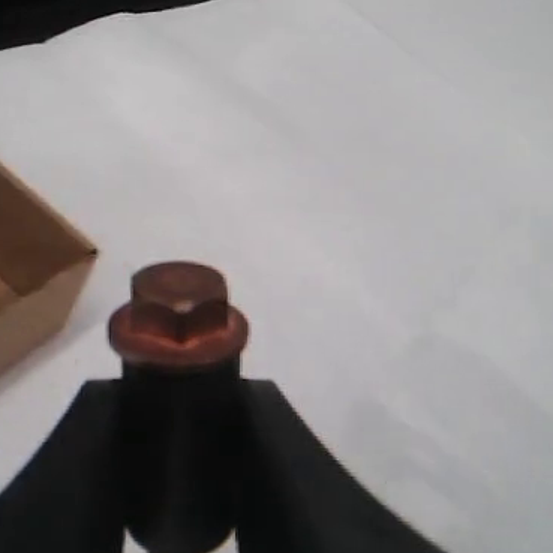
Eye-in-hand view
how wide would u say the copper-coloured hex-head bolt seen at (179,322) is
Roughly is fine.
2 cm
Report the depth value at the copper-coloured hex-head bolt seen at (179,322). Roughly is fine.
10 cm
